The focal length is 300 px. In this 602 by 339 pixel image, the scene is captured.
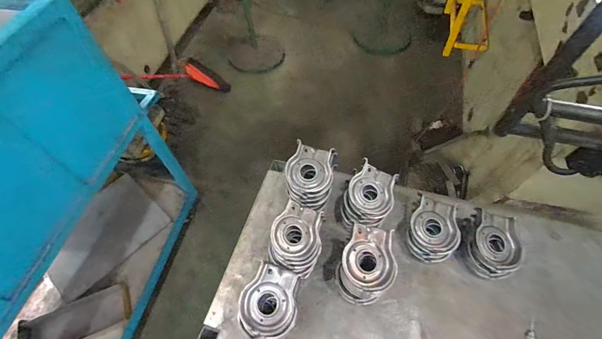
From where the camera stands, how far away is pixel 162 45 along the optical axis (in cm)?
204.8

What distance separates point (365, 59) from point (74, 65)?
5.548ft

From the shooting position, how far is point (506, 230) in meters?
0.667

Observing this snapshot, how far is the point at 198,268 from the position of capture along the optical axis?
153.3 cm

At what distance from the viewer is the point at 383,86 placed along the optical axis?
1881 mm

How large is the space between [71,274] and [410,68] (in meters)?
2.027

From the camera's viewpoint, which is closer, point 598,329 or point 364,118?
point 598,329

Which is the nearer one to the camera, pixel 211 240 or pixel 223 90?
pixel 211 240

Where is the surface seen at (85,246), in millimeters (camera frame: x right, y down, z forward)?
(-950, 340, 1320)

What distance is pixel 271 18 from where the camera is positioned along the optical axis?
2.298 metres

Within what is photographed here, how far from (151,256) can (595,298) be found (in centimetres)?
145.2

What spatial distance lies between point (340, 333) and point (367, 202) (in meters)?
0.286

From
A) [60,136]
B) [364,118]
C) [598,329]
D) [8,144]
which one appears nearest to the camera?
[598,329]

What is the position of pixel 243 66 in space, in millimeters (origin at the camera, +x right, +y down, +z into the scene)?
(-453, -815, 2380)

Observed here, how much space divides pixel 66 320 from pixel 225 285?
3.161 ft

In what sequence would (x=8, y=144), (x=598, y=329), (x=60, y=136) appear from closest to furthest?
(x=598, y=329) < (x=8, y=144) < (x=60, y=136)

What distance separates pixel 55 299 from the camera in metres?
1.278

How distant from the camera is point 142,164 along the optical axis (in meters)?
1.696

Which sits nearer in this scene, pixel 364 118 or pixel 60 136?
pixel 60 136

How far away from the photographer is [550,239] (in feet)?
2.285

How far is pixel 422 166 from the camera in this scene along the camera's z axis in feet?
4.618

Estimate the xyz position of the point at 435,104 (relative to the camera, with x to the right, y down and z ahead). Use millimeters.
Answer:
(764, -369, 1702)

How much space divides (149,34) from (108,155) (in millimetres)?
1321
